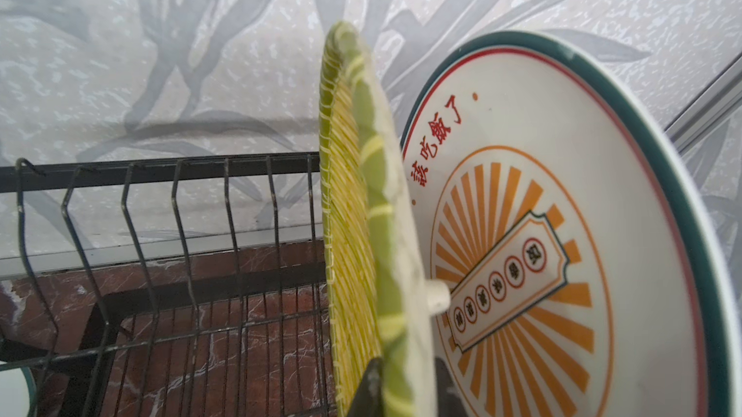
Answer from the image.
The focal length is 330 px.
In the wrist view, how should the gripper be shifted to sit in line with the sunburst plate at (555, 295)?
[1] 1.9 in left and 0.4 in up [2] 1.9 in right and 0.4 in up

2

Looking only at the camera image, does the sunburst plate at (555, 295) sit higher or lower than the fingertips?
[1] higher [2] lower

1

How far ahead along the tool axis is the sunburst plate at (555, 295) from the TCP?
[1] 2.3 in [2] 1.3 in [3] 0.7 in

3

